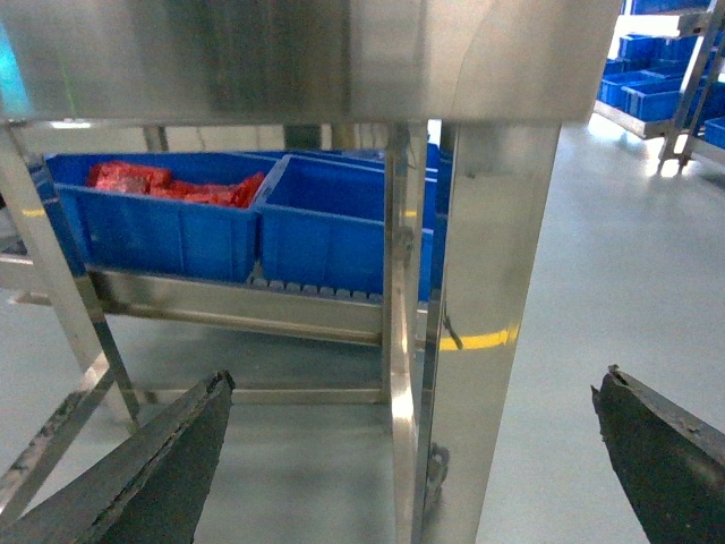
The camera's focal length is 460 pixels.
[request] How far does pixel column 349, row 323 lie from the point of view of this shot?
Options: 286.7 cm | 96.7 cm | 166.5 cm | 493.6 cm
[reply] 96.7 cm
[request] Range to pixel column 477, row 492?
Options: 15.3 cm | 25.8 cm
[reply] 25.8 cm
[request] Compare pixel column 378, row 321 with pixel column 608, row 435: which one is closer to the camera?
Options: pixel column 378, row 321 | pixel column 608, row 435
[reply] pixel column 608, row 435
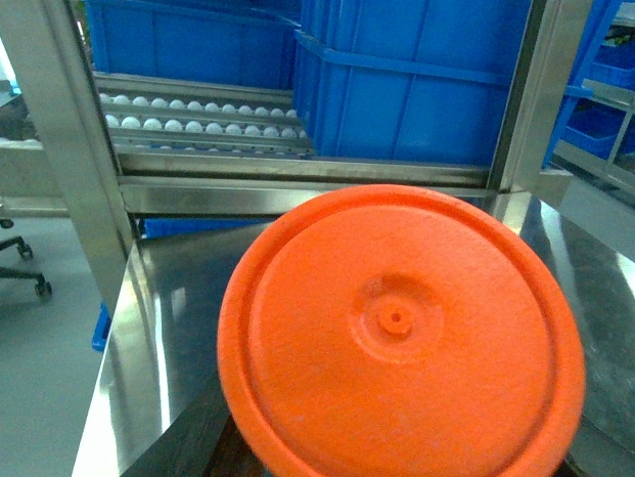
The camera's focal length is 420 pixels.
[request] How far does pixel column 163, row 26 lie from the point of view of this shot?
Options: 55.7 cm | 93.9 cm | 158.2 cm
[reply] 93.9 cm
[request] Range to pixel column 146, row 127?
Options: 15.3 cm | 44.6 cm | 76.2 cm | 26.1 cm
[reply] 76.2 cm
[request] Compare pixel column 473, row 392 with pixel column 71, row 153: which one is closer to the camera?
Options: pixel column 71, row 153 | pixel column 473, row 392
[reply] pixel column 473, row 392
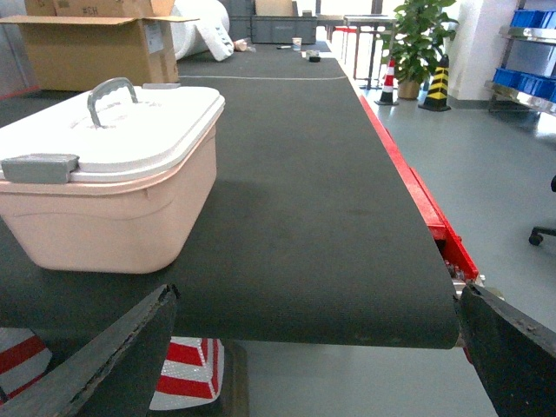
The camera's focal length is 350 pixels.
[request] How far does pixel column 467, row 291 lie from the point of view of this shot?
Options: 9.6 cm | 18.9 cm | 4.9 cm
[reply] 9.6 cm
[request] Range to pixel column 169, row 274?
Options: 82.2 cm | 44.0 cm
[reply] 44.0 cm
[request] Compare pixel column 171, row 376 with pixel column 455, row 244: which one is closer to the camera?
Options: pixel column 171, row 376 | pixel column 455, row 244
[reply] pixel column 455, row 244
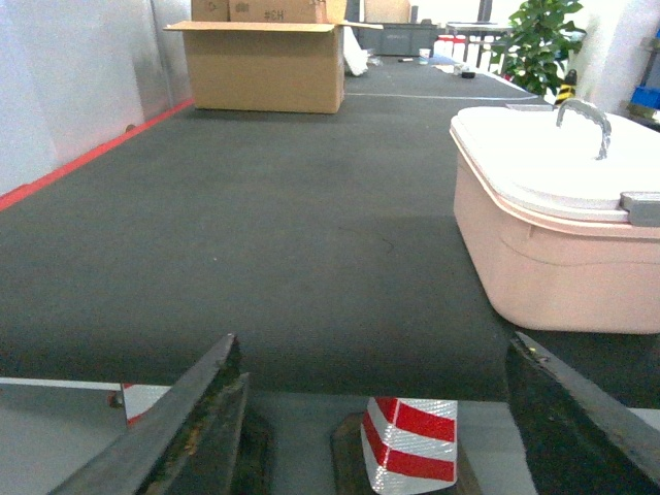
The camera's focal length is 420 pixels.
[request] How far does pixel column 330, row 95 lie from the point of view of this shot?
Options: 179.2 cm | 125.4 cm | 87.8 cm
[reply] 125.4 cm
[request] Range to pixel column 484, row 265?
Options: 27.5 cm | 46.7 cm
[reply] 46.7 cm
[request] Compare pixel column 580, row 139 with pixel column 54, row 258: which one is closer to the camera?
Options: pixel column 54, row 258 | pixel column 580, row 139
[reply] pixel column 580, row 139
